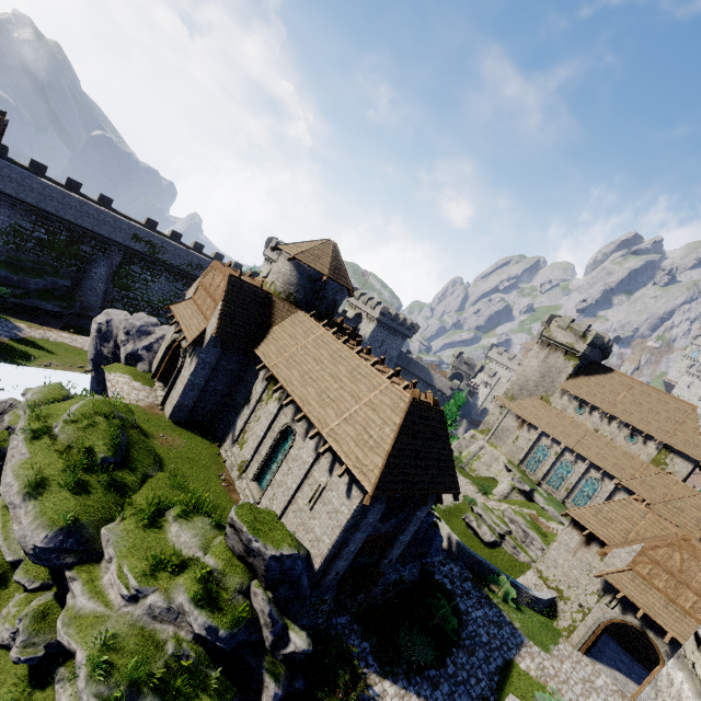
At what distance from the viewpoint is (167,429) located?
64.1ft

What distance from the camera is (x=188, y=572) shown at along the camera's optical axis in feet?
38.8

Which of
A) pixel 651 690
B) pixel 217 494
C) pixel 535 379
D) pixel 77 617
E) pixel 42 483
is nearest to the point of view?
pixel 651 690

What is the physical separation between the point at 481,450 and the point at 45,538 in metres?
47.2

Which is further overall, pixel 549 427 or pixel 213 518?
pixel 549 427

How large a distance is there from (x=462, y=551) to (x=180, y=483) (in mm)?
19195

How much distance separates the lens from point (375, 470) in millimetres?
13211

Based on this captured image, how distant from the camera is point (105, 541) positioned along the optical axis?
478 inches

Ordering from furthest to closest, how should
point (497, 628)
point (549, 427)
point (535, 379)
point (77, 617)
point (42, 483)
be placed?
point (535, 379) → point (549, 427) → point (497, 628) → point (42, 483) → point (77, 617)

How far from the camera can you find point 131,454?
15.5 m

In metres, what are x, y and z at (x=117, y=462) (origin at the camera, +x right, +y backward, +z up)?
(-9.66, -14.55, -4.66)

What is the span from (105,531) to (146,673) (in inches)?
177

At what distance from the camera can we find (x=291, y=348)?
65.3ft

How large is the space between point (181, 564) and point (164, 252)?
128 feet

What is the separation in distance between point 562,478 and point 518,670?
29.5 metres

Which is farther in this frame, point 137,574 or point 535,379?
point 535,379

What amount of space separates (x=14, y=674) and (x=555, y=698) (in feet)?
70.5

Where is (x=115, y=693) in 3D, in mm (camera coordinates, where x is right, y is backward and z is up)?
(-6488, -9680, -9483)

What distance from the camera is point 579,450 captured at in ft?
136

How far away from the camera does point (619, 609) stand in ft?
68.1

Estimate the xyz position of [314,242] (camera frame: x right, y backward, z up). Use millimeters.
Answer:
(-2452, -24141, 7431)

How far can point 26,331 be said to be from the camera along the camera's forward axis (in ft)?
93.4
